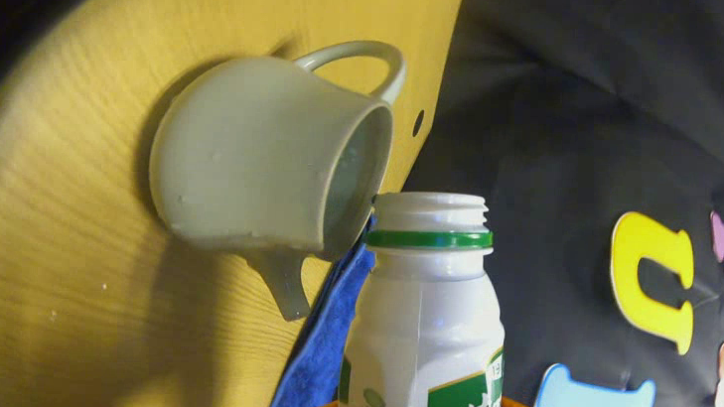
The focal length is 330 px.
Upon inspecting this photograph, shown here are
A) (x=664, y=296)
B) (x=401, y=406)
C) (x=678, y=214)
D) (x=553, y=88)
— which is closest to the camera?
(x=401, y=406)

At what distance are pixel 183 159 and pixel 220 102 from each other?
20mm

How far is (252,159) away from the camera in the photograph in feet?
0.253

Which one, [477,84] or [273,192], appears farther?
[477,84]

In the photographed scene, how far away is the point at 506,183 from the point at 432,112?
250 millimetres

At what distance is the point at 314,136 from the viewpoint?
3.01 inches

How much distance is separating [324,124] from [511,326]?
48.0cm

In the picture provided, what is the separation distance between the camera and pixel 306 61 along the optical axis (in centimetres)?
12.4

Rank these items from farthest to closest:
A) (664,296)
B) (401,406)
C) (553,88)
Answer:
(553,88) → (664,296) → (401,406)

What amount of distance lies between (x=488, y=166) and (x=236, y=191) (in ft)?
1.997

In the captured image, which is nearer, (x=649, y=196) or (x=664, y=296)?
(x=664, y=296)

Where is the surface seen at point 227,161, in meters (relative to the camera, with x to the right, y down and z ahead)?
(-0.035, -0.014, 0.077)

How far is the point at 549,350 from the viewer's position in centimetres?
38.2

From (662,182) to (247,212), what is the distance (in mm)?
939

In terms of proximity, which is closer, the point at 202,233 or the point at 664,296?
the point at 202,233

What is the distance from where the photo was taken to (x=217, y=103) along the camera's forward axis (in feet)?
0.262

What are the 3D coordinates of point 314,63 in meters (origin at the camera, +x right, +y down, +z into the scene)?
(-0.023, -0.071, 0.127)

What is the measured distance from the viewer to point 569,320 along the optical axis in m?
0.405

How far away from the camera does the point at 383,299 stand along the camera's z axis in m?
0.085

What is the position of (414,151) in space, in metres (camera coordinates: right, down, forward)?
(0.101, -0.120, 0.619)

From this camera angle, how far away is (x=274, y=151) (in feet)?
0.252

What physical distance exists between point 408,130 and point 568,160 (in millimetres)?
391

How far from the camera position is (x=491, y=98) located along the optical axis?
0.719m
